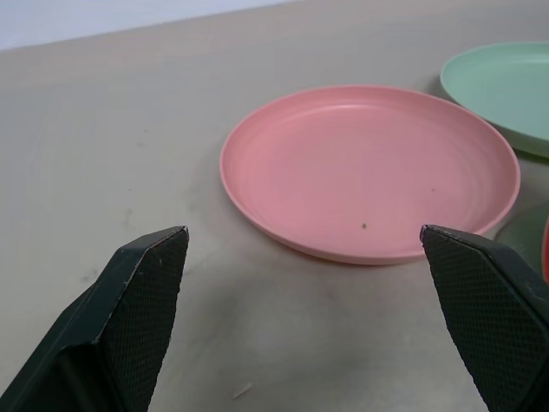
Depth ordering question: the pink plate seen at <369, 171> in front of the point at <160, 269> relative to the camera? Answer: No.
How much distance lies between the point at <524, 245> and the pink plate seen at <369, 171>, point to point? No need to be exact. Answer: 10 cm.
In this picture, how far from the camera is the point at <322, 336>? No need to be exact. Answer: 16 cm.
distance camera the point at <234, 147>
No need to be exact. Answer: 26 cm.
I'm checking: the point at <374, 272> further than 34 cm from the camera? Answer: No.
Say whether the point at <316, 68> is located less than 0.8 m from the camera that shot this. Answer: Yes.
